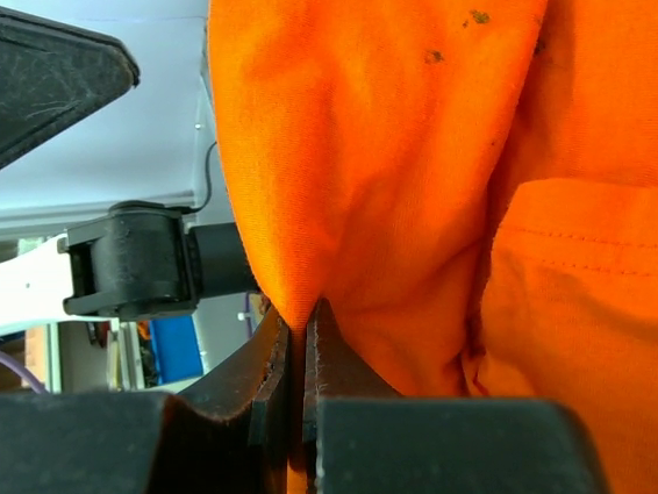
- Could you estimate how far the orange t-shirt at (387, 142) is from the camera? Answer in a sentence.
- I'd say 13.0 cm.
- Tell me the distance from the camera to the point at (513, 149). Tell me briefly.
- Depth: 13.8 cm.
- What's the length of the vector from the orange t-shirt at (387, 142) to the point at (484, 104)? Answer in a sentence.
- The distance is about 2.8 cm.
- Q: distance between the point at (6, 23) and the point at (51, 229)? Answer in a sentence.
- My estimate is 66.0 cm.
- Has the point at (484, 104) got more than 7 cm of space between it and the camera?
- Yes
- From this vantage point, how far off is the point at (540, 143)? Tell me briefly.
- 13.0 cm, roughly.
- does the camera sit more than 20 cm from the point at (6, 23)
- No
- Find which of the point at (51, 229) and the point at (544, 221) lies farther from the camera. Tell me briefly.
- The point at (51, 229).
